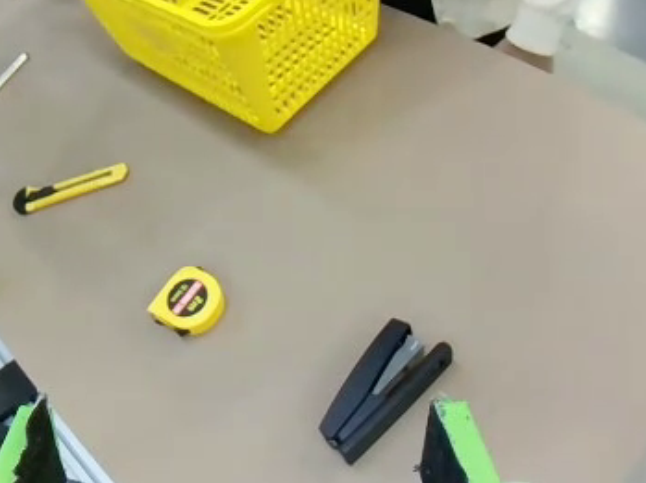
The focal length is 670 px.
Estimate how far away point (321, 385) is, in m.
0.545
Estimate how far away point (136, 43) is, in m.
0.785
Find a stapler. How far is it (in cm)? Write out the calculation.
Location: (395, 369)
Endpoints: (357, 365), (404, 410)
Span in the image = sqrt((404 - 357)^2 + (410 - 365)^2) = 65 px
Real span: about 5.1 cm
Distance from the camera = focal length * real span / span in the image = 670 * 5.1 / 65 = 52.6 cm
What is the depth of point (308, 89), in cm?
70.5
